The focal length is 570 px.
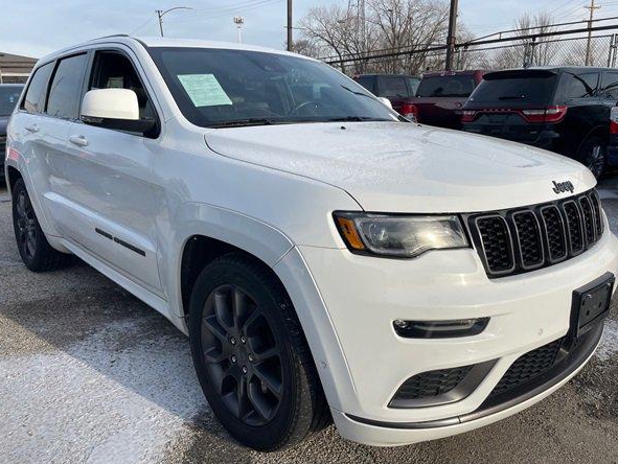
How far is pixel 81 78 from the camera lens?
381 cm

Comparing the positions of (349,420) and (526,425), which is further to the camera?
(526,425)

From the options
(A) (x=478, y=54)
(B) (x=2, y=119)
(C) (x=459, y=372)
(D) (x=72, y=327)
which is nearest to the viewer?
(C) (x=459, y=372)

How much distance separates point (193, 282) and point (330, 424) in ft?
2.92

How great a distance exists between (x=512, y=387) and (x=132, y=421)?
1.66 metres

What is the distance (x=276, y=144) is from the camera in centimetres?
241

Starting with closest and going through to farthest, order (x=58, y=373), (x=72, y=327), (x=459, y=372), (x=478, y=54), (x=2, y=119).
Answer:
(x=459, y=372) < (x=58, y=373) < (x=72, y=327) < (x=2, y=119) < (x=478, y=54)

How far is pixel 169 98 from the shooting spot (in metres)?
2.80

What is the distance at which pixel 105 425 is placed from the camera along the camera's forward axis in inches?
101

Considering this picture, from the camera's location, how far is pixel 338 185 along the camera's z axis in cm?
196

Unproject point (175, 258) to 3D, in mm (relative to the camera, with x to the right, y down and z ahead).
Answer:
(-608, 121, 2593)

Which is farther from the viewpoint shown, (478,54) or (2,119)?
(478,54)

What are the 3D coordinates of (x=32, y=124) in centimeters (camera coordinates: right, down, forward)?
(-211, -82, 438)

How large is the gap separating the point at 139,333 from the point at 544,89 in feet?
21.5

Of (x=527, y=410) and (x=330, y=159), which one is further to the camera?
(x=527, y=410)

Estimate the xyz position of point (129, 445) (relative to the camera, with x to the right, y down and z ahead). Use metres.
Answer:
(-0.76, 0.91, 2.42)

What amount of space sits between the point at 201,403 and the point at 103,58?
7.32ft

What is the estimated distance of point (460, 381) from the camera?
194cm

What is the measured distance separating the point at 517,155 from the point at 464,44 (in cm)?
1607

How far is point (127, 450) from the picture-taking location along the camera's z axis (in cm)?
239

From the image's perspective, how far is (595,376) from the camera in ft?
9.72

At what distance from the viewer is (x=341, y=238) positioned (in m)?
1.89

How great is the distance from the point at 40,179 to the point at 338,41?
135ft
